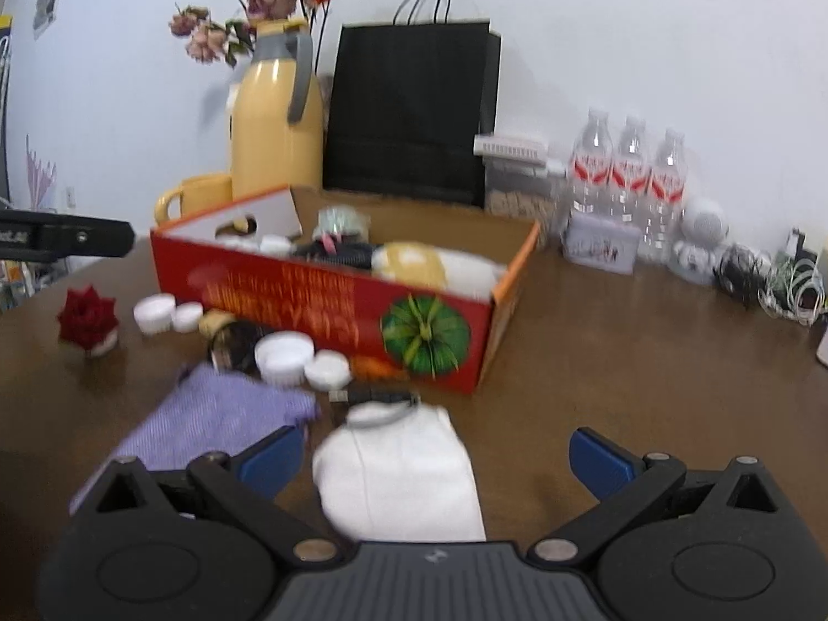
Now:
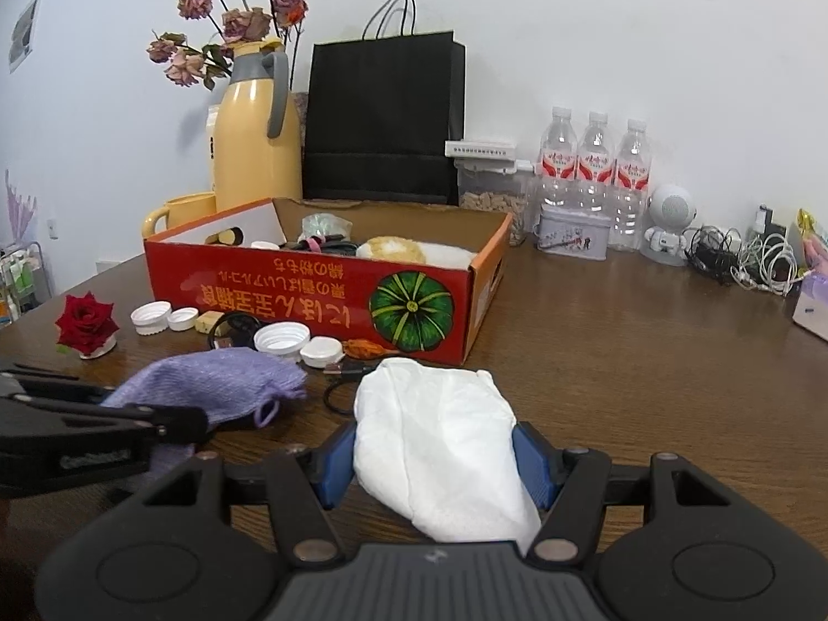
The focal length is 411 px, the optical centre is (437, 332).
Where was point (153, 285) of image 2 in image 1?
[159, 277]
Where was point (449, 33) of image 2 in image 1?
[485, 23]
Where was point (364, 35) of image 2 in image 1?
[395, 19]
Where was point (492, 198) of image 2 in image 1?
[519, 198]
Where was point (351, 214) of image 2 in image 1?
[371, 210]
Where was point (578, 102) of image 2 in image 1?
[612, 105]
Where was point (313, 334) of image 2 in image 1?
[320, 348]
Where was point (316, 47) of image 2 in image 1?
[344, 29]
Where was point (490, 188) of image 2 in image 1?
[518, 187]
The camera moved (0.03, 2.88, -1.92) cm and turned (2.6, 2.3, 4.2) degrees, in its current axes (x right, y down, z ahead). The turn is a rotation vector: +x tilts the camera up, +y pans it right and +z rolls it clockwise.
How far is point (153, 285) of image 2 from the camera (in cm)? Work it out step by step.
Same point in image 1: (159, 277)
Lens distortion: too large to triangulate
Depth ~ 34.0 cm
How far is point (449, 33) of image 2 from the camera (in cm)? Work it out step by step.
Same point in image 1: (485, 23)
Lens distortion: too large to triangulate
Depth ~ 47.9 cm
